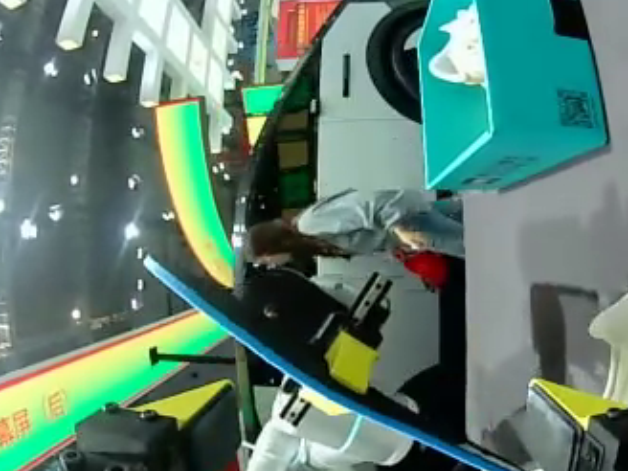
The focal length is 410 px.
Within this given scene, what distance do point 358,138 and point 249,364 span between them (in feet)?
5.83

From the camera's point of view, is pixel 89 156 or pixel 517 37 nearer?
pixel 517 37

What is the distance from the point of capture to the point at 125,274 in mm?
6520

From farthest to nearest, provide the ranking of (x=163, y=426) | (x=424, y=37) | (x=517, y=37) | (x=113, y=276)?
1. (x=113, y=276)
2. (x=424, y=37)
3. (x=517, y=37)
4. (x=163, y=426)

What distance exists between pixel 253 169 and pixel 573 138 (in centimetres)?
253.4

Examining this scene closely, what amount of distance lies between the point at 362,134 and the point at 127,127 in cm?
530.5

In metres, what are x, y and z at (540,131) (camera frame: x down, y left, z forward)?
(-0.106, -0.219, 0.345)

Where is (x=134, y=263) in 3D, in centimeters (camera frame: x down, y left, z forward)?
(46.6, 319.7, 671.7)

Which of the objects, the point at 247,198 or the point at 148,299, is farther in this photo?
the point at 148,299

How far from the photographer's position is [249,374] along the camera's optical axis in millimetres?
2846

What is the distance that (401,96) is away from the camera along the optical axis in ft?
8.81

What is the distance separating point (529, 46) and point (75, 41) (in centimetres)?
643.2

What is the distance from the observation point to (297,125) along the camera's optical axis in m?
2.79

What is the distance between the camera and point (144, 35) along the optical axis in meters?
6.16

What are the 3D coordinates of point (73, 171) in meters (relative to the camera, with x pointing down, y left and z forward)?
(-0.974, 3.735, 5.418)

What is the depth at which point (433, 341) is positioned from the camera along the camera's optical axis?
2604 millimetres

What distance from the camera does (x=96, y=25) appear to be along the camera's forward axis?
531.8cm

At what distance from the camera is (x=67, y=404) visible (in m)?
4.79

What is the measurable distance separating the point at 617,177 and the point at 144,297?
753.4 centimetres

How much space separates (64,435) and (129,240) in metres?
3.43

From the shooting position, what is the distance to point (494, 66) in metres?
0.35

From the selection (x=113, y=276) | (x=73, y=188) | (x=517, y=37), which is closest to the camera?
(x=517, y=37)
